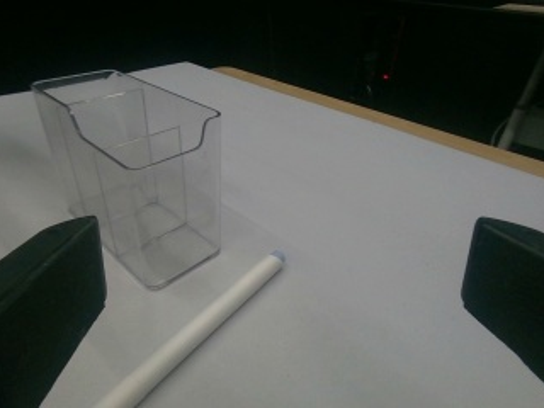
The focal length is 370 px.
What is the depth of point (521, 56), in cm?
144.5
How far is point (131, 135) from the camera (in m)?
0.264
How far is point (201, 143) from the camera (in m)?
0.204
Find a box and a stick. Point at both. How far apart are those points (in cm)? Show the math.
Box: at (136, 170), depth ≈ 18.3 cm
Stick: at (196, 335), depth ≈ 19.4 cm
Difference across the image ≈ 9.0 cm
Depth difference = 19.4 − 18.3 = 1.1 cm
Total distance = √(difference across the image² + depth difference²) = √(9.0² + 1.1²) = 9.1 cm
